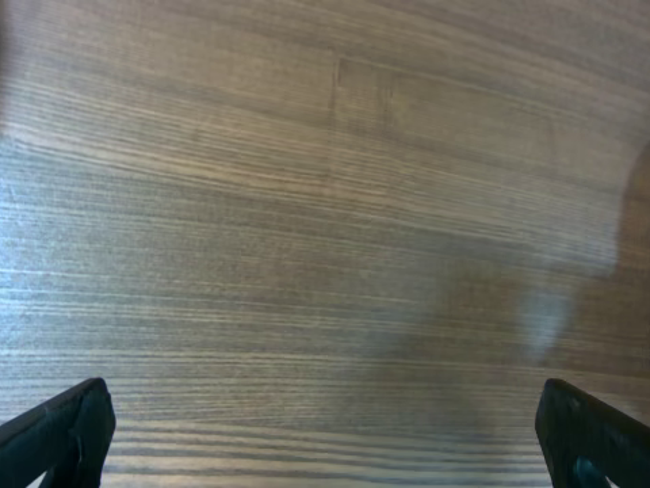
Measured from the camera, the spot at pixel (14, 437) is 6.8 centimetres away.
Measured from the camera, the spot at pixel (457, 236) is 27.9 centimetres away.
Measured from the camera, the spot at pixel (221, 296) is 22.7 centimetres away.
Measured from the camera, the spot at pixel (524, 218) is 29.8 centimetres away.
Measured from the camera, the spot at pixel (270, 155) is 25.0 centimetres away.
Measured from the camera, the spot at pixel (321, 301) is 24.3 centimetres away.
